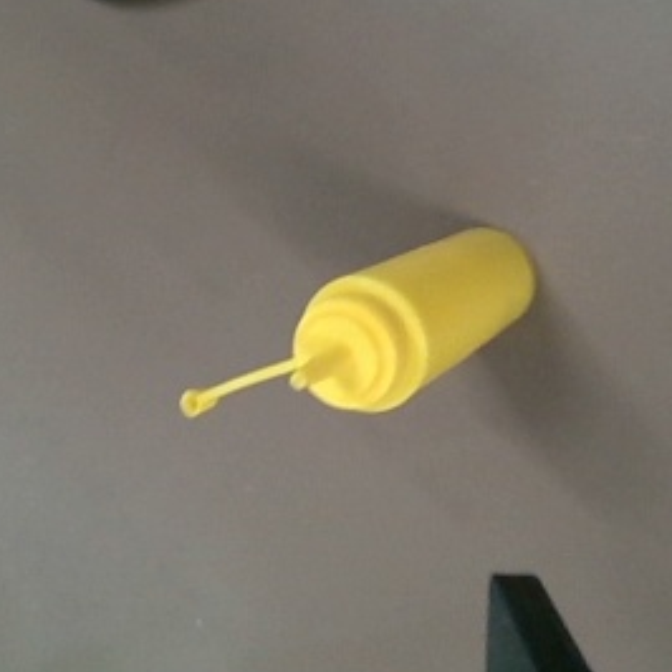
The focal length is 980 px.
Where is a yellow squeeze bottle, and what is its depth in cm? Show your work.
Position in the image: (395, 324)
Endpoints: (323, 287), (404, 400)
Span in pixels = √((404 - 323)² + (400 - 287)²) = 139 px
Actual span ≈ 4.6 cm
Depth = focal length × actual span / span in pixels = 980 × 4.6 / 139 = 32.4 cm
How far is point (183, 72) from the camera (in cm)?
52.3
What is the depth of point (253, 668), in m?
0.54
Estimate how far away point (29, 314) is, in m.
0.61
